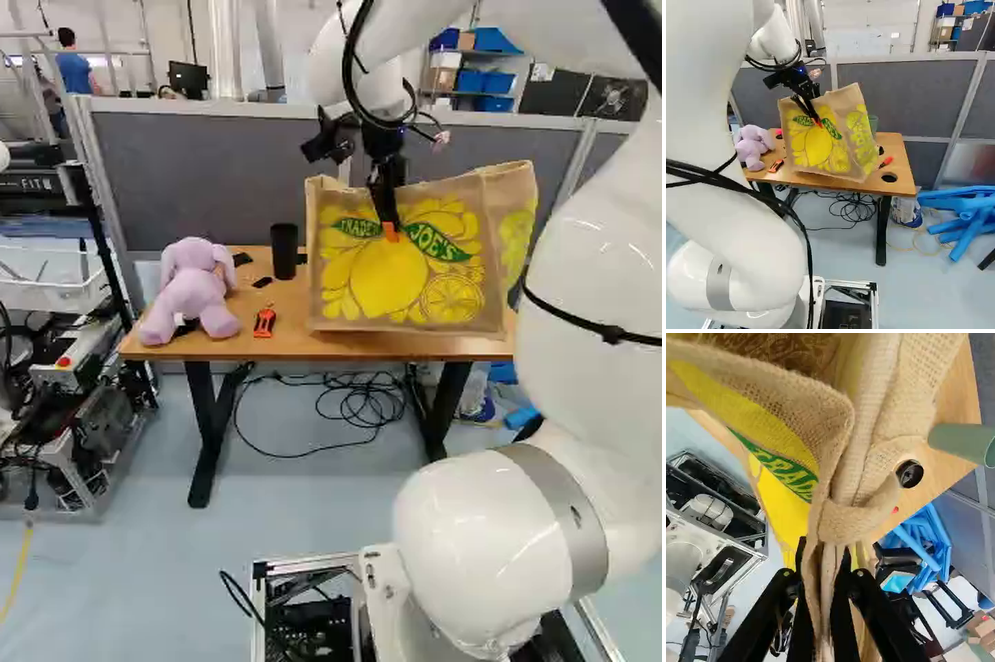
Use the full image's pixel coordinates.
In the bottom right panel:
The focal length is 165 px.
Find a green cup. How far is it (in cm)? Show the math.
Location: (970, 442)
Endpoints: (971, 461), (973, 424)
Apparent size = √((973 - 971)² + (461 - 424)²) = 37 px
Physical size ≈ 8.2 cm
Depth = focal length · physical size / apparent size = 165 · 8.2 / 37 = 36.6 cm
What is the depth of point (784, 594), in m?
0.119
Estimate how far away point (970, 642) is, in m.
4.118
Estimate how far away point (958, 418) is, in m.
0.460
